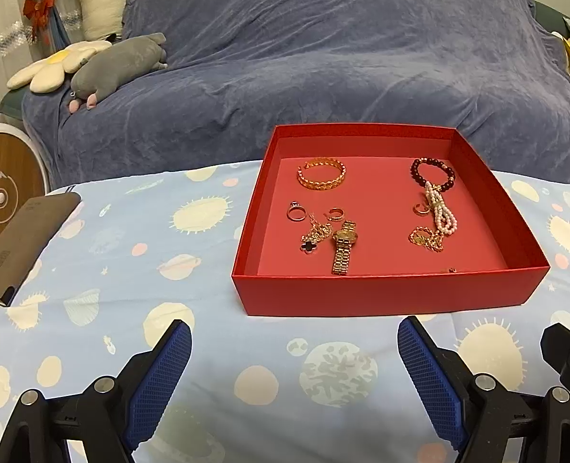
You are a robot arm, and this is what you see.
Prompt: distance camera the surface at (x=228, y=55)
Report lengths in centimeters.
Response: 97.5 centimeters

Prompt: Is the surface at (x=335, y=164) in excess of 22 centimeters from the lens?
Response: Yes

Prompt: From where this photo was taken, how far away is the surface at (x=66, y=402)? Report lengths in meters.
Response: 0.057 meters

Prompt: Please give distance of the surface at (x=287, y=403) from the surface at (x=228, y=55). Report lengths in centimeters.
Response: 114.5 centimeters

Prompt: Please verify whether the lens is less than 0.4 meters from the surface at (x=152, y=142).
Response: No

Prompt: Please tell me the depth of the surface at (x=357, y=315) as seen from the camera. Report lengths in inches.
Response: 8.2 inches

